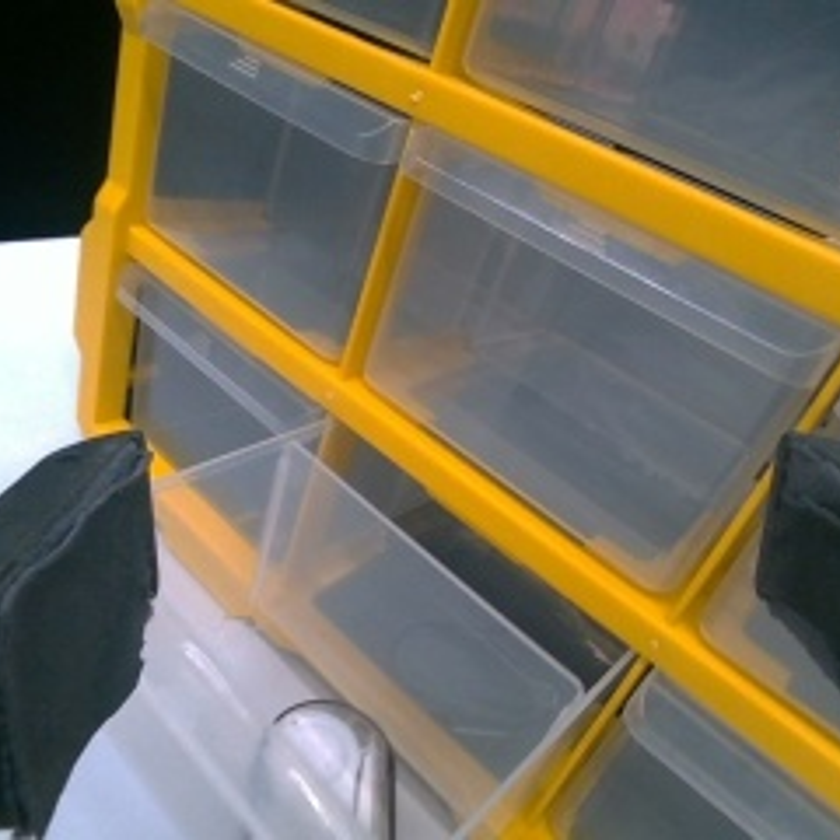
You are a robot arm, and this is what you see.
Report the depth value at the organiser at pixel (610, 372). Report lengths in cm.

Approximately 19.0 centimetres

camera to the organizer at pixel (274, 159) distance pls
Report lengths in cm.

Approximately 24.6 centimetres

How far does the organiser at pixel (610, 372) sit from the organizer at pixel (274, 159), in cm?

Approximately 13.0 centimetres

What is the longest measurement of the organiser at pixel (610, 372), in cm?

Approximately 10.9 centimetres

